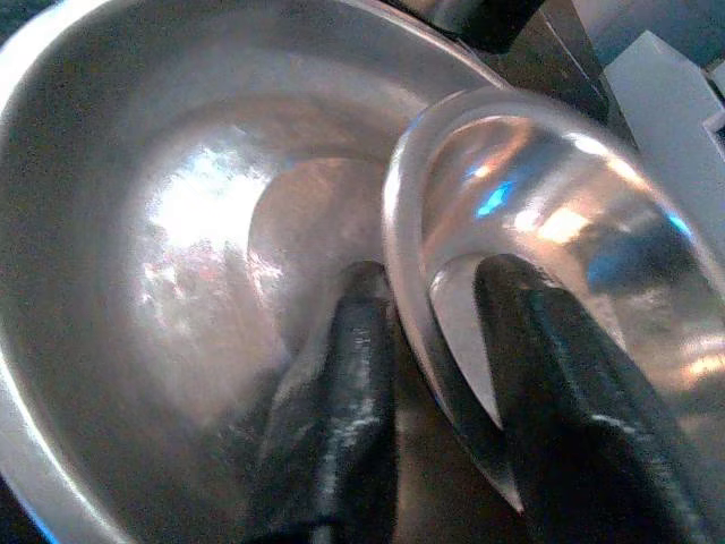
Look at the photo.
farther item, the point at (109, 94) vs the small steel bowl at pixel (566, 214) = The small steel bowl at pixel (566, 214).
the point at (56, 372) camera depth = 75 mm.
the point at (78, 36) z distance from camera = 95 mm.
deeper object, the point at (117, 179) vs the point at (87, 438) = The point at (117, 179).
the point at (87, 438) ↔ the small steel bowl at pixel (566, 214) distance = 144 mm.
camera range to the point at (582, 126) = 136 mm.
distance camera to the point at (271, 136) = 142 mm.
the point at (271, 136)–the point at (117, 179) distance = 50 mm.
